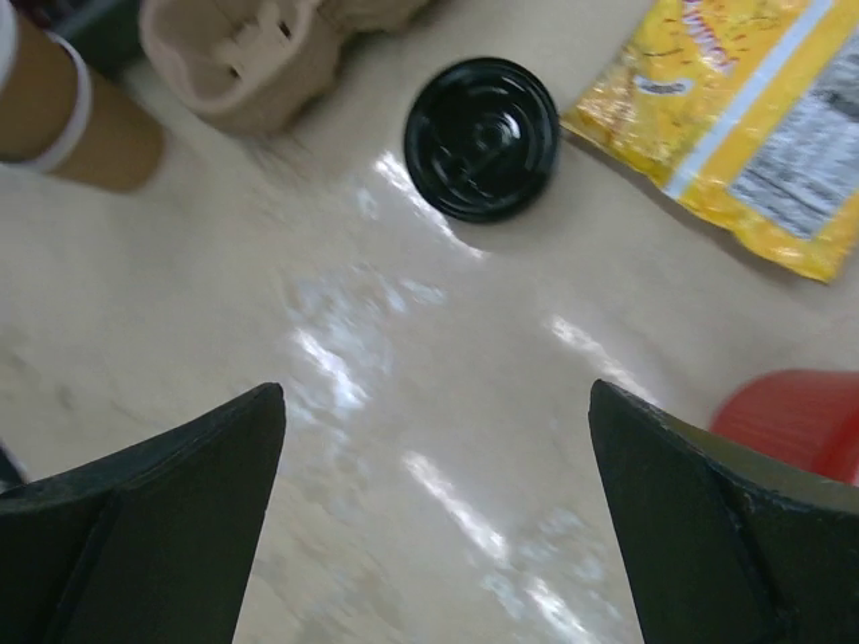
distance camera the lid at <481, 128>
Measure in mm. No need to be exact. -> 313 millimeters
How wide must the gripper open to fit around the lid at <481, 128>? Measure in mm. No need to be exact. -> 87 millimeters
